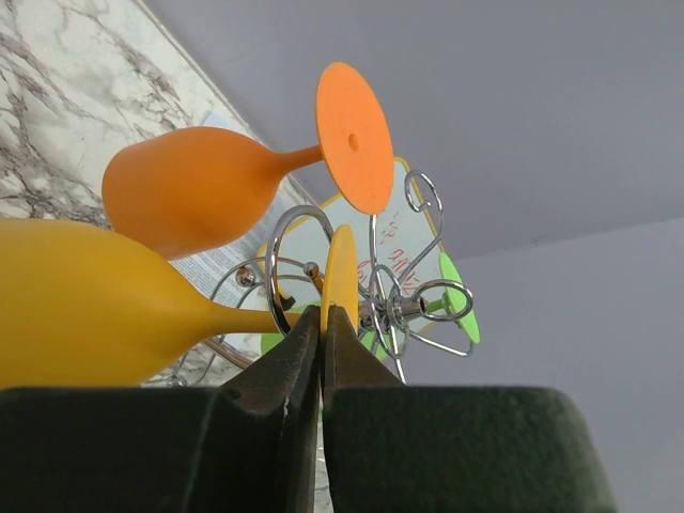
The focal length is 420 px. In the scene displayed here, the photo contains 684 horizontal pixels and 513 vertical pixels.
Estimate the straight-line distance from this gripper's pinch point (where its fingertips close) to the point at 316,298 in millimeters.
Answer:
550

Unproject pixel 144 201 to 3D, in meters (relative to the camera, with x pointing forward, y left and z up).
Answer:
(0.243, 0.117, 0.035)

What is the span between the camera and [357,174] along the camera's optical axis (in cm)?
20.8

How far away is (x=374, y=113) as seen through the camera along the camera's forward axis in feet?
0.754

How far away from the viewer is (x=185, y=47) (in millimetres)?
611

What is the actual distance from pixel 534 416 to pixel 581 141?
797mm

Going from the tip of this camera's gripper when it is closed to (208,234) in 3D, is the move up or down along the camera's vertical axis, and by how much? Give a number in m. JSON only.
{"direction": "up", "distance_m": 0.035}

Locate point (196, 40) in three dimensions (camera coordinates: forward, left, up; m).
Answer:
(0.603, 0.217, 0.322)

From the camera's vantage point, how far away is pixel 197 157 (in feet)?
0.770

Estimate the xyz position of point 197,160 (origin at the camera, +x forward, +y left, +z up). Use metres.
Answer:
(0.234, 0.083, 0.057)

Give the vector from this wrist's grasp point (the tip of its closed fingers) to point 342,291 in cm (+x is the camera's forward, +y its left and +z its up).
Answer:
(1.2, -0.6, 0.8)

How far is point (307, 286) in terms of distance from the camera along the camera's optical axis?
0.680 meters

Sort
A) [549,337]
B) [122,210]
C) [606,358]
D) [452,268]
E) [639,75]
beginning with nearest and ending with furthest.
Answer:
[122,210] < [452,268] < [639,75] < [606,358] < [549,337]

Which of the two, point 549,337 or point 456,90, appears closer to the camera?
point 456,90

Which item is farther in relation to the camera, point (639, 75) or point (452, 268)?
point (639, 75)

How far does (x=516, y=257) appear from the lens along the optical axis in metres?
0.982

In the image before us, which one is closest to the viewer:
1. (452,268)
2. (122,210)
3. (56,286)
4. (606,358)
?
(56,286)

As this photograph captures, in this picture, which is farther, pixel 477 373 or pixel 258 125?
pixel 477 373

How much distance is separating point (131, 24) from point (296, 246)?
14.26 inches

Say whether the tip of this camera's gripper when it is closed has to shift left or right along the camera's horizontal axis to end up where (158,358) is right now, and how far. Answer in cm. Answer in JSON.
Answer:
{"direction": "left", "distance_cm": 5.6}

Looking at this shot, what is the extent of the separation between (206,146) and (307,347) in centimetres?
17.4

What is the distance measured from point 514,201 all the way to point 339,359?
0.844 m

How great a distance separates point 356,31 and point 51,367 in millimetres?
580

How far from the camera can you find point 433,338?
0.987m

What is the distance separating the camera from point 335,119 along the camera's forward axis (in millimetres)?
197

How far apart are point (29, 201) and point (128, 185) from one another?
210mm

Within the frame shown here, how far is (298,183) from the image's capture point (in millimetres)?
835
